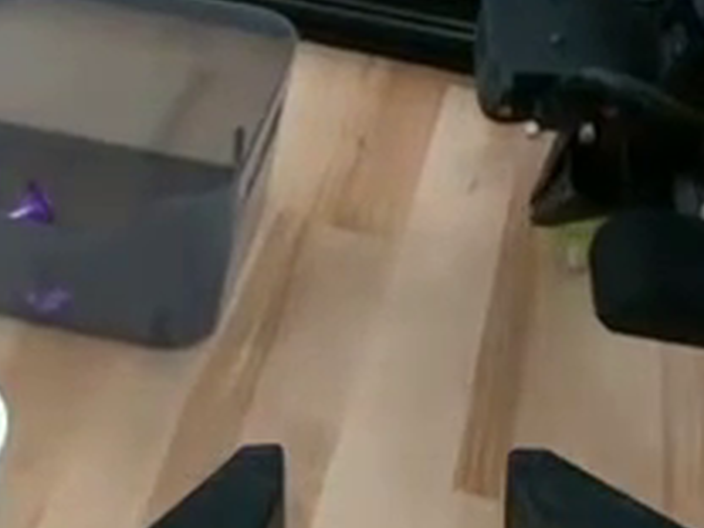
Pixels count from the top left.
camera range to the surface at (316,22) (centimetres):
60.7
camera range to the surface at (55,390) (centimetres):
40.5
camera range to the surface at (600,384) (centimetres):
43.8
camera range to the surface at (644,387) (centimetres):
43.9
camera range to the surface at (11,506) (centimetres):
36.4
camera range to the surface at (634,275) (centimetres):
37.2
